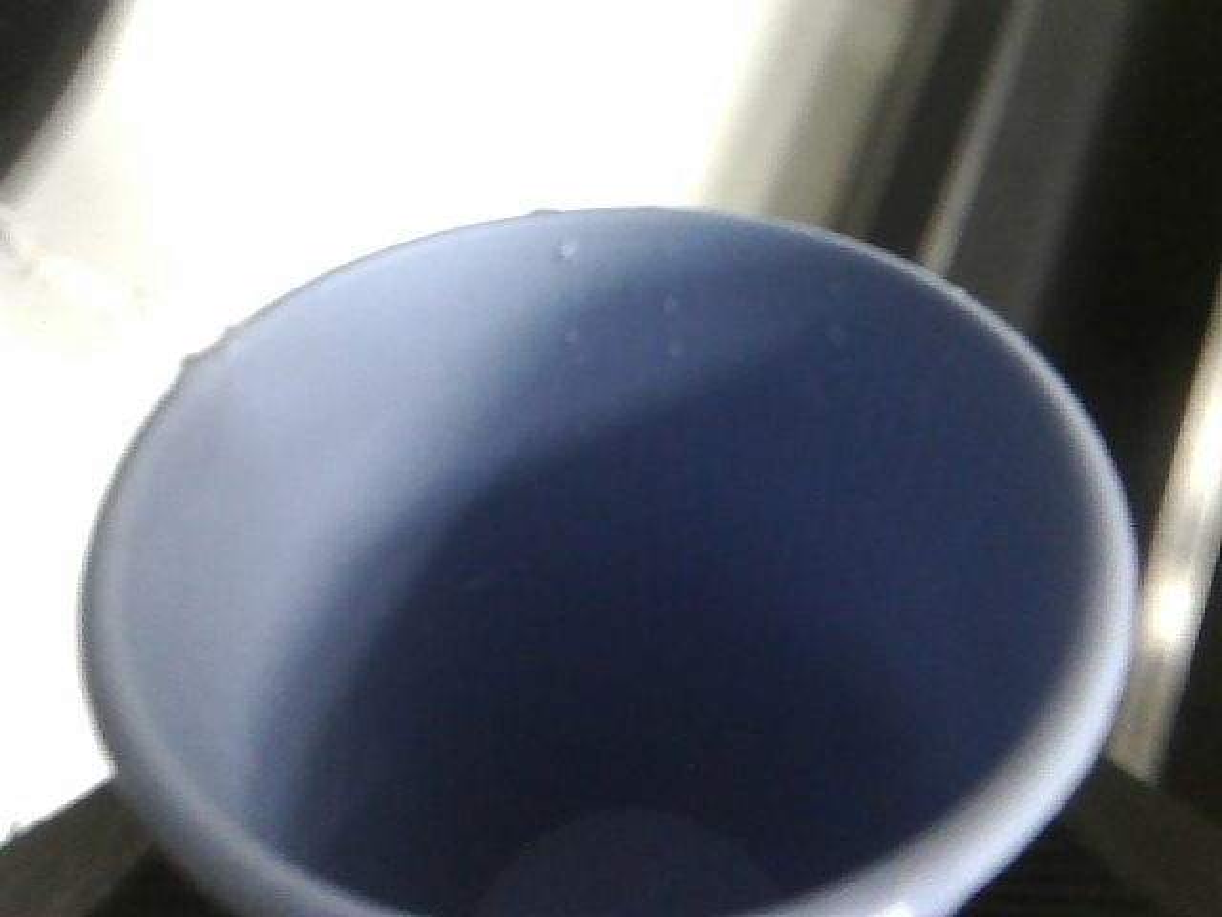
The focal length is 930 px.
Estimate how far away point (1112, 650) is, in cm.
6.8
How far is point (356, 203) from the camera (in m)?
0.348
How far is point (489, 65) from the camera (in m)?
0.366
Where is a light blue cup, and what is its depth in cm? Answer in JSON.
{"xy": [608, 562], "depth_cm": 12.8}
